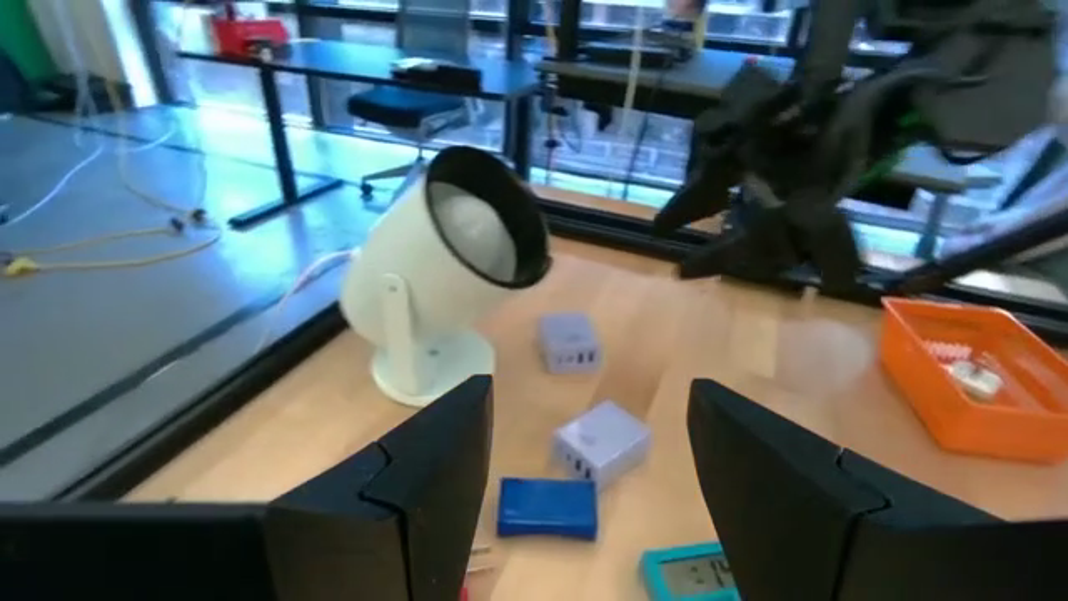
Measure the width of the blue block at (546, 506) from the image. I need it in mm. 34 mm.
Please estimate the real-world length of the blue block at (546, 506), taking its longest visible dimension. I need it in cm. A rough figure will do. 6 cm.
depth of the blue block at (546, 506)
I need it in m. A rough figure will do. 0.33 m.
